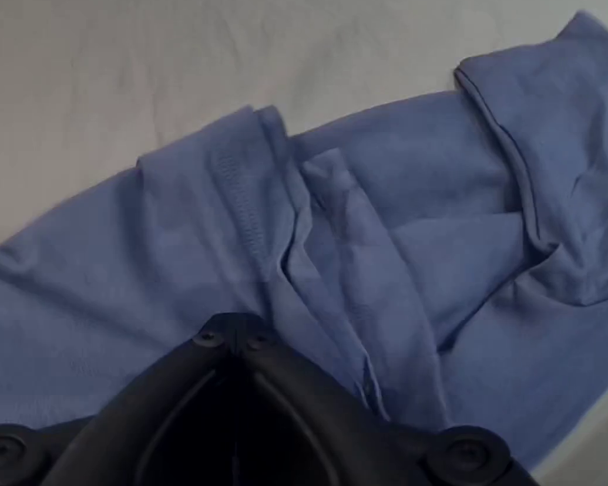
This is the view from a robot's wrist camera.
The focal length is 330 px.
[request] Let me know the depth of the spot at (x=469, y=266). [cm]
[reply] 13
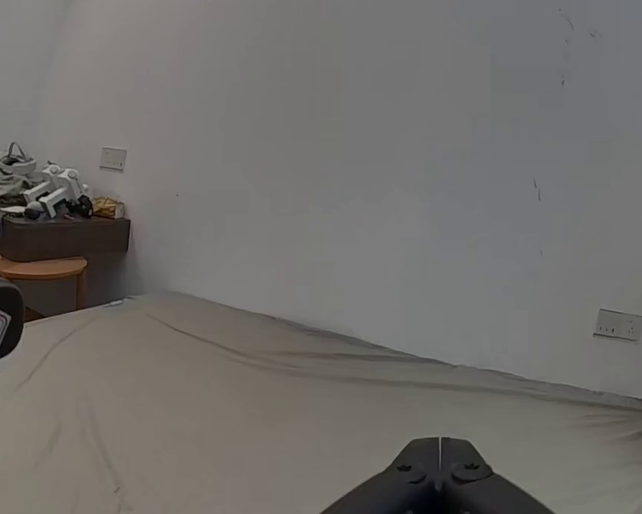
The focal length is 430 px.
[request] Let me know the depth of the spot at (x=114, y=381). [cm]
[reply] 96
